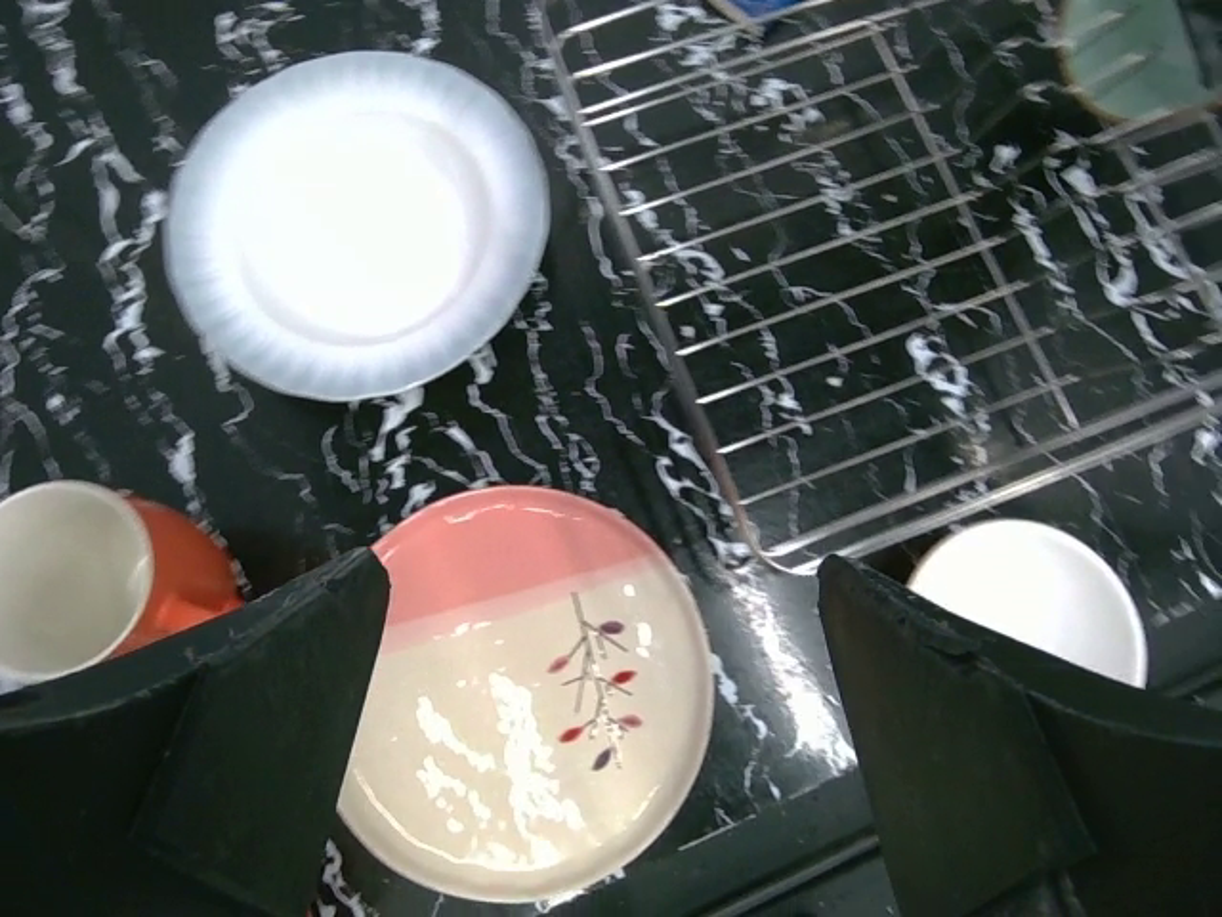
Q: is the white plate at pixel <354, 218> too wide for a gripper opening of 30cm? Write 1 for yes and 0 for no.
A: 0
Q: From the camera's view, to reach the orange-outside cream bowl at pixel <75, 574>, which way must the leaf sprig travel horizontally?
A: left
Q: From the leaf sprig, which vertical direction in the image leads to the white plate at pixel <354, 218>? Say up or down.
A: up
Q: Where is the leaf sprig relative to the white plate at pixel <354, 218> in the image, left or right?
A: right
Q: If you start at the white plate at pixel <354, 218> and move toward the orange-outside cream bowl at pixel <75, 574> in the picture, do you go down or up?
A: down
